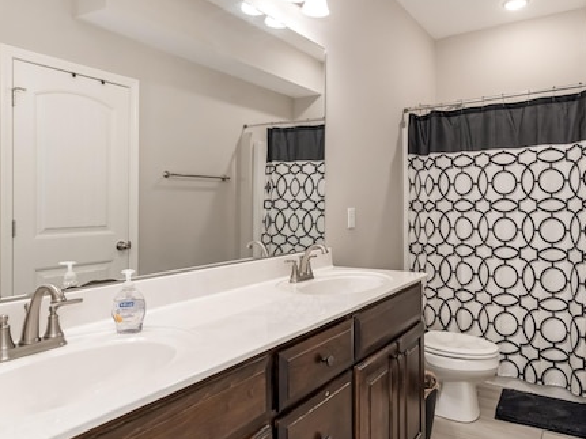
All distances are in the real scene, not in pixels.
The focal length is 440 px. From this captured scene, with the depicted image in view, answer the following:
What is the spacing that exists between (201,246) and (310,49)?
3.63ft

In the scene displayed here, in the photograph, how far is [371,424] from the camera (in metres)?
1.51

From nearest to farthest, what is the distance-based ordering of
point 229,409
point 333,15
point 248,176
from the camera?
point 229,409 → point 248,176 → point 333,15

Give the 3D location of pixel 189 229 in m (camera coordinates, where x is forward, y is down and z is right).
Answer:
(1.56, 0.03, -0.36)

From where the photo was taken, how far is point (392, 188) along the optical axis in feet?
9.35

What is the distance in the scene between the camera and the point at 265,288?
5.64 feet

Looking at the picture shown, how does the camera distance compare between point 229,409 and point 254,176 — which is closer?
point 229,409

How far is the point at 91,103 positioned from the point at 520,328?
8.31 ft

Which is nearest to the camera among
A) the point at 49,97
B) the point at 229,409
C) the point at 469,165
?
the point at 229,409

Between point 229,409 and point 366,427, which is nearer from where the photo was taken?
point 229,409

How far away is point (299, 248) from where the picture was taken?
6.81ft

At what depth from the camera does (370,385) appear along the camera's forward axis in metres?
1.50

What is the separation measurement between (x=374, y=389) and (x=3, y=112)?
137 centimetres

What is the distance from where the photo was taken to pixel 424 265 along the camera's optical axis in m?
2.87

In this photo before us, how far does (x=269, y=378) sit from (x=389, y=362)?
716 mm

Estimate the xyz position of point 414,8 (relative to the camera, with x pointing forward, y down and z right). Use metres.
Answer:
(2.96, -1.47, 0.85)

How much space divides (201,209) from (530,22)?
2900 millimetres

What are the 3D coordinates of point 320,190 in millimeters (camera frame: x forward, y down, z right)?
(2165, -144, 139)

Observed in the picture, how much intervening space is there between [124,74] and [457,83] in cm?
283

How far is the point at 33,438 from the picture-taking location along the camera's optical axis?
0.63 m

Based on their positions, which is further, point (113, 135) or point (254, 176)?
point (254, 176)

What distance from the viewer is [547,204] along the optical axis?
8.00 feet

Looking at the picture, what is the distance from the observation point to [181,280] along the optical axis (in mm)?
1477
